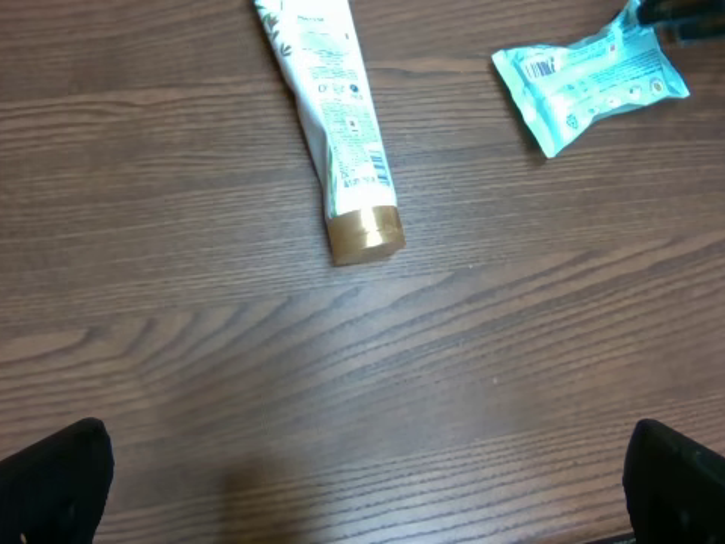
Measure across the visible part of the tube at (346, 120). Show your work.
Physical size ≈ 4.7 cm
Endpoints: (306, 133), (373, 112)
Size in pixels = √((373 − 306)² + (133 − 112)²) = 70 px
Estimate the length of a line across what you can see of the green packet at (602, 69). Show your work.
Physical size ≈ 11.9 cm
Endpoints: (519, 107), (659, 44)
Size in pixels = √((659 − 519)² + (107 − 44)²) = 154 px
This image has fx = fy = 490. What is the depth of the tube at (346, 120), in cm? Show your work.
Distance from the camera = focal length × physical size / size in pixels = 490 × 4.7 / 70 = 32.9 cm
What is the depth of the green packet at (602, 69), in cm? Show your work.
Distance from the camera = focal length × physical size / size in pixels = 490 × 11.9 / 154 = 37.9 cm
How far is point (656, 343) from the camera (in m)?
0.37
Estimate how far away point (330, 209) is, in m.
0.31
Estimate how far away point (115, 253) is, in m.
0.33
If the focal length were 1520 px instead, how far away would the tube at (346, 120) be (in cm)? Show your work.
Distance from the camera = focal length × physical size / size in pixels = 1520 × 4.7 / 70 = 102.1 cm
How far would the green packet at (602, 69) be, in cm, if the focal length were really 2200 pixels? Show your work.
Distance from the camera = focal length × physical size / size in pixels = 2200 × 11.9 / 154 = 170.0 cm
